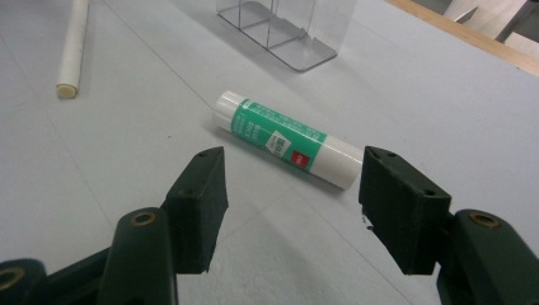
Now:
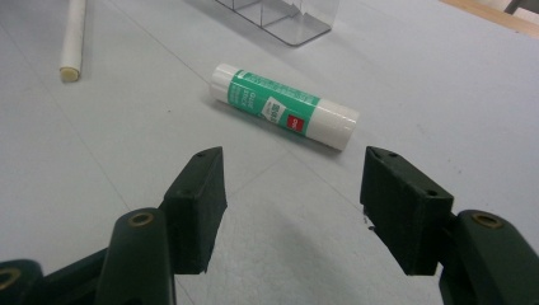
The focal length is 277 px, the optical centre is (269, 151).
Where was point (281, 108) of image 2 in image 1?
[286, 143]
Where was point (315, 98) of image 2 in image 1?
[322, 135]
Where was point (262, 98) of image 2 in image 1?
[267, 131]
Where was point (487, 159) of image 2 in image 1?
[490, 203]
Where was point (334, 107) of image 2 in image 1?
[341, 145]
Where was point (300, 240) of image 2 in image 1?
[301, 287]
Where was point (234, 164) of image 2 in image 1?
[235, 199]
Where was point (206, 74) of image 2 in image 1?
[209, 97]
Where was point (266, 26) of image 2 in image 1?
[272, 48]
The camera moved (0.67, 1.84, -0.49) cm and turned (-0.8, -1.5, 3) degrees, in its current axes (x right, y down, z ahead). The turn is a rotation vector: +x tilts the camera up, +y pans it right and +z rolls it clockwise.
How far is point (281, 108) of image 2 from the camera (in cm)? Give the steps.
Same point in image 1: (286, 143)
Lens distortion: small
With the camera's turn undone = (286, 143) rotated by (0.8, 1.5, -3) degrees = (293, 138)
Disparity in y = 138 - 108 = 30 px
Pixels from centre = 138 - 151 = -13 px
Depth = (focal length * move down - pixels from centre * move ahead) / disparity = (277 * 1.84 - (-13) * (-0.49)) / 30 = (509.68 - 6.37) / 30 = 503.31 / 30 = 16.8 cm
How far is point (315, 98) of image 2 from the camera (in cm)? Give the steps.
Same point in image 1: (322, 135)
Lens distortion: small
With the camera's turn undone = (322, 135) rotated by (0.8, 1.5, -3) degrees = (329, 128)
Disparity in y = 128 - 98 = 30 px
Pixels from centre = 128 - 151 = -23 px
Depth = (focal length * move down - pixels from centre * move ahead) / disparity = (277 * 1.84 - (-23) * (-0.49)) / 30 = (509.68 - 11.27) / 30 = 498.41 / 30 = 16.6 cm
